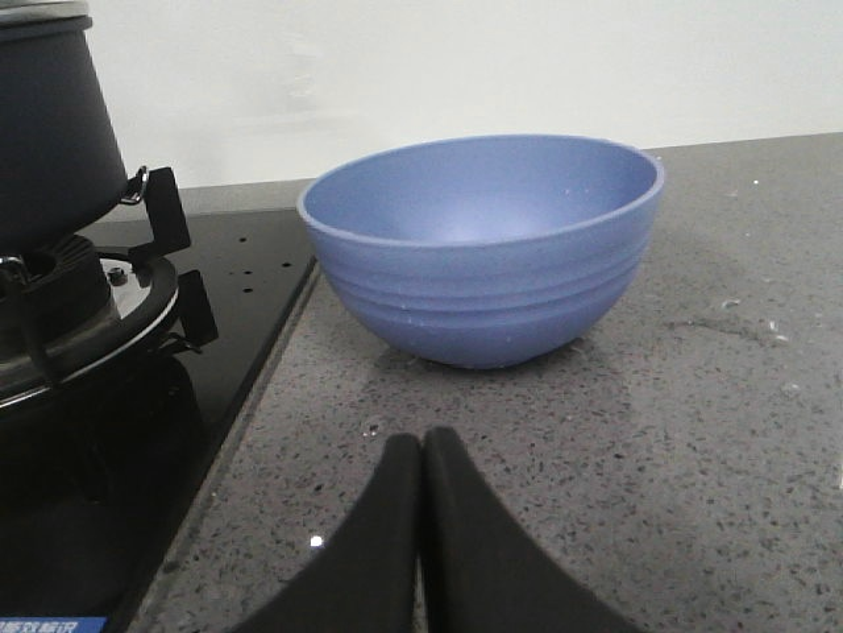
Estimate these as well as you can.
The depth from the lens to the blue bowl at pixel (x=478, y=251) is 8.0 inches.
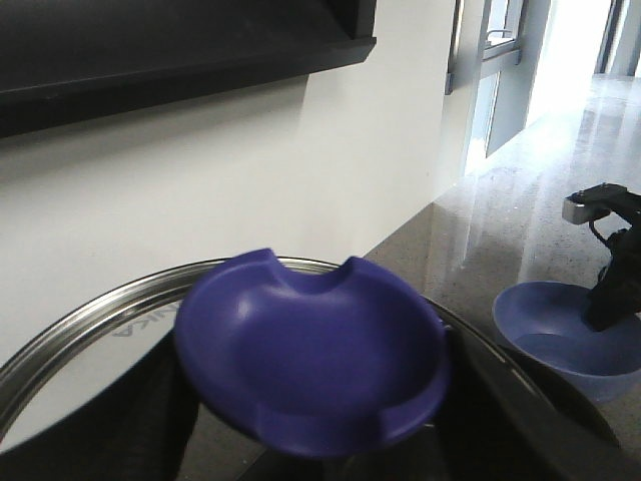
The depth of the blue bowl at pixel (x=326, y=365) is 4.1 inches.
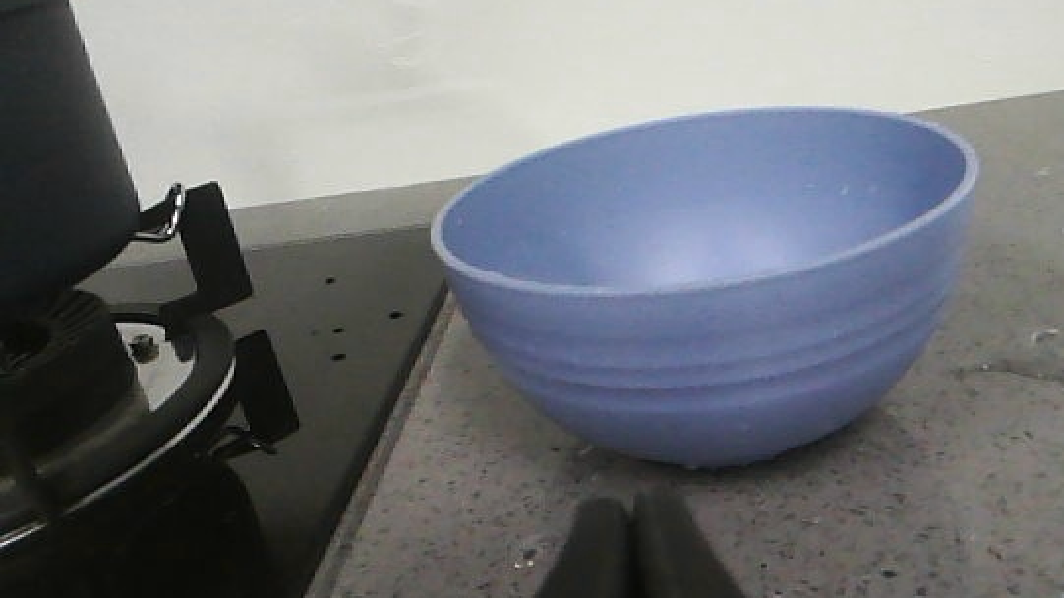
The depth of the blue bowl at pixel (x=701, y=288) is 8.2 inches.
